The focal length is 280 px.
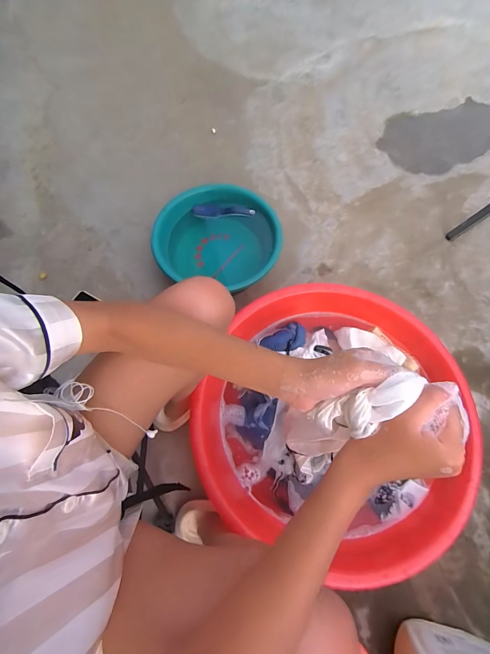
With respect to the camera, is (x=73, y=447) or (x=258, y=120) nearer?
(x=73, y=447)

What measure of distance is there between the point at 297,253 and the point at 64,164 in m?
1.019

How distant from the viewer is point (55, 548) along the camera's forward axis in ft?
0.859

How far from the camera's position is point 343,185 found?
3.325ft

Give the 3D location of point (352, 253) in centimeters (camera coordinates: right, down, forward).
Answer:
(34.8, -23.7, 92.3)

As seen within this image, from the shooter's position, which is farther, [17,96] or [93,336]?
[17,96]

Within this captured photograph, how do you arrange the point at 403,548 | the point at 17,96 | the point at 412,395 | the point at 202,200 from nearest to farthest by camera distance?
the point at 412,395 → the point at 403,548 → the point at 202,200 → the point at 17,96

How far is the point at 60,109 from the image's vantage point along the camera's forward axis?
123.4 centimetres

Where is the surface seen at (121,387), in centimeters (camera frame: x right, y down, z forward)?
(-17.4, 8.5, 40.0)

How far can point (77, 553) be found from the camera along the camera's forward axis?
267 millimetres

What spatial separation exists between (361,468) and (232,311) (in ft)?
0.760

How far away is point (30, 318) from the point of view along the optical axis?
252 millimetres

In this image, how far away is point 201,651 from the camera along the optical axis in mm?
233

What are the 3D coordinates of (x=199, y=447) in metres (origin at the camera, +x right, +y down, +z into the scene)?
(-0.092, 0.241, 0.572)

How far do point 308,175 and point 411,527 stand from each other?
1.053 meters

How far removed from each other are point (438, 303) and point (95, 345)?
949 millimetres

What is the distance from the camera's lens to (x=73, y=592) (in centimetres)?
23.5

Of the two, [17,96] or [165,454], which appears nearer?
[165,454]

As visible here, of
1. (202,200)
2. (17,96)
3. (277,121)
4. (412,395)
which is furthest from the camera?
(17,96)

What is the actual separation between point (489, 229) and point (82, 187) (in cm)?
148.0

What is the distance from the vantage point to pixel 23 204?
1054mm

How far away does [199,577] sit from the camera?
32.5 cm

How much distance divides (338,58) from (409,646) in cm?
191.4
